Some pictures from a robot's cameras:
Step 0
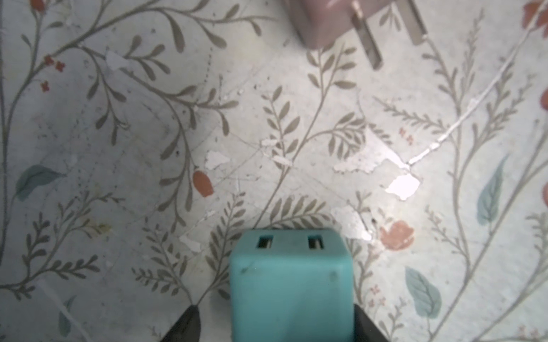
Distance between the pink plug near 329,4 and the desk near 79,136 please 10.6 centimeters
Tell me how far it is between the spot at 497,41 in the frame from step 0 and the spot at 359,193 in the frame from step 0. 6.4 centimeters
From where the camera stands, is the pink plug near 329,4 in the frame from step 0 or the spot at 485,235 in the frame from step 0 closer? The pink plug near 329,4 in the frame from step 0
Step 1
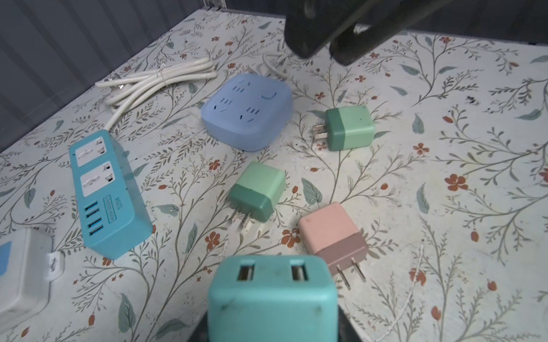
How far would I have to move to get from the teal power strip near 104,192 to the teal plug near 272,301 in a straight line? 24.7 centimeters
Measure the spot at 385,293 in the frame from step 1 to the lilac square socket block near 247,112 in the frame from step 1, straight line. 21.7 centimeters
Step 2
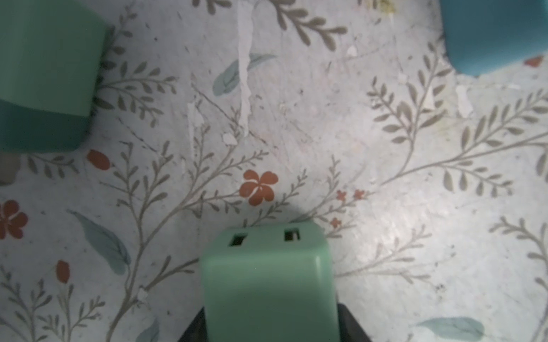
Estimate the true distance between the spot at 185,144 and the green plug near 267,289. 5.6 centimeters
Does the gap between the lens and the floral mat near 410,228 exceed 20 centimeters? Nope
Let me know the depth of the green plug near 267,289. 6.9 centimeters
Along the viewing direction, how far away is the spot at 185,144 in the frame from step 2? 9.0 centimeters
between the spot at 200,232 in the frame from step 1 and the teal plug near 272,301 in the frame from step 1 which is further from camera The spot at 200,232 in the frame from step 1
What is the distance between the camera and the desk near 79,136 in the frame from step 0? 10.0 centimeters
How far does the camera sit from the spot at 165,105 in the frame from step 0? 9.5 centimeters
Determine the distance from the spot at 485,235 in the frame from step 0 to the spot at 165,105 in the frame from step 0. 13.2 centimeters
